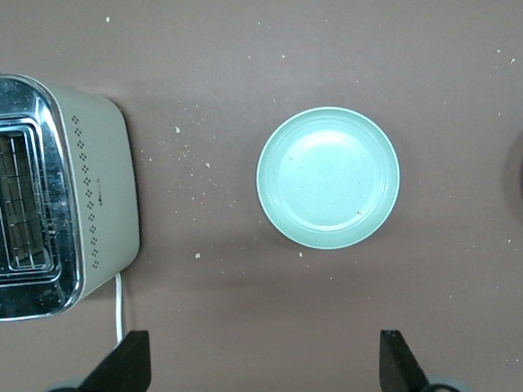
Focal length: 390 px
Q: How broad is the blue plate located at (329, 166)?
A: Somewhere near 0.197m.
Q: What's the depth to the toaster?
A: The depth is 0.374m.
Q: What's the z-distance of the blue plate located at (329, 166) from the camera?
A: Estimated at 0.556m.
